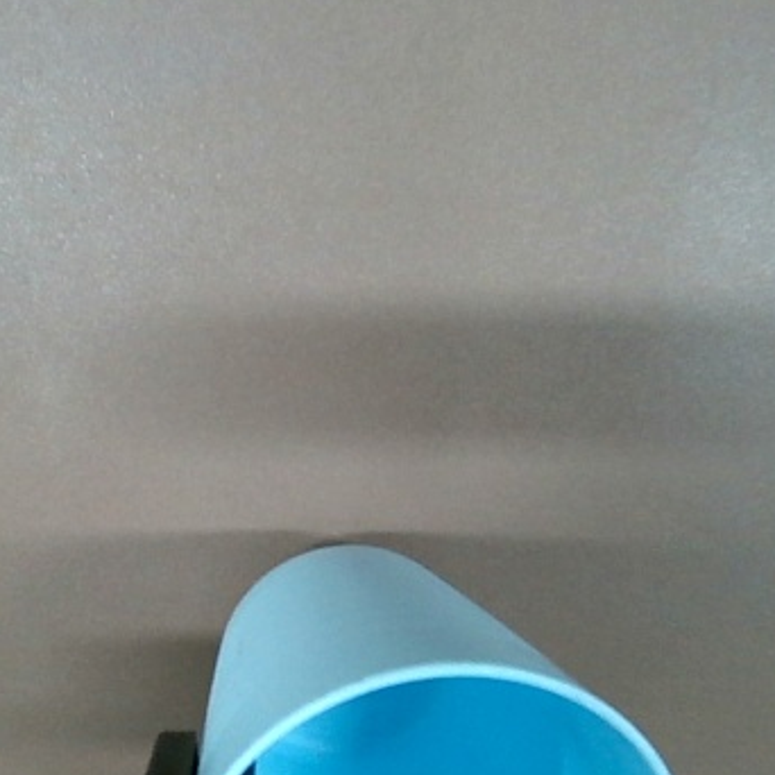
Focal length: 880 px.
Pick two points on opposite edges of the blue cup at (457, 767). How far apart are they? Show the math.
Real span ≈ 6.9 cm
Opposite edges: (200, 767), (665, 767)
Span in pixels = 665 − 200 = 465 px
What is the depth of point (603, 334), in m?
0.204
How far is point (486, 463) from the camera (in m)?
0.211
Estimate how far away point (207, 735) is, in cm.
15.2
